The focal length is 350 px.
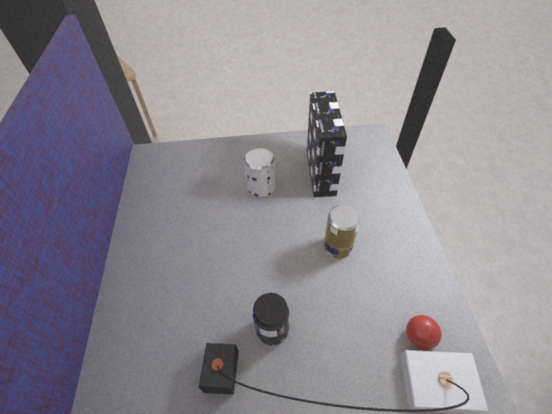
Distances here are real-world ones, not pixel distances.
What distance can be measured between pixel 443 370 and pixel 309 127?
0.609 metres

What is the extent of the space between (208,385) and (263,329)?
0.131 m

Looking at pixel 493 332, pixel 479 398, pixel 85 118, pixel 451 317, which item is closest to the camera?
pixel 479 398

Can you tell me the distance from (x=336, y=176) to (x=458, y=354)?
0.443 m

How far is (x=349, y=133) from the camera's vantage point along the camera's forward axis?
1.058 metres

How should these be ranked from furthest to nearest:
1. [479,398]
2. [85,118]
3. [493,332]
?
[493,332] → [85,118] → [479,398]

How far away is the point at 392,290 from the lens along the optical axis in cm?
74.4

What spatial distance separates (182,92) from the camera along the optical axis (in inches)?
105.51

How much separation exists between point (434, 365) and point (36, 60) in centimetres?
146.9

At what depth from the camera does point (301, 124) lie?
2.409 meters

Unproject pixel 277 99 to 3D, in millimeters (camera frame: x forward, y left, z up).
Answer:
(2593, -13, 799)

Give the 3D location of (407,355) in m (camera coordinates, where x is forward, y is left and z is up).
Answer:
(0.628, -0.237, -0.267)

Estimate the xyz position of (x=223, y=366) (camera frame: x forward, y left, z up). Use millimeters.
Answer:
(612, 92, -280)

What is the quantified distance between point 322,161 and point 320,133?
75 mm

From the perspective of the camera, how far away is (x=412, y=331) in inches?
25.34

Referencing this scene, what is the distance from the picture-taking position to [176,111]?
8.325 ft

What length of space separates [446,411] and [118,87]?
152.6 centimetres

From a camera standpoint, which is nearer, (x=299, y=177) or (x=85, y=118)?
(x=85, y=118)

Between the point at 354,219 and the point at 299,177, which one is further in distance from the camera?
the point at 299,177

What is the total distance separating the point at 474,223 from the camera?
186.2 cm

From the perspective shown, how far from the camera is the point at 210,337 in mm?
693

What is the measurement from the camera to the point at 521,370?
1415 millimetres
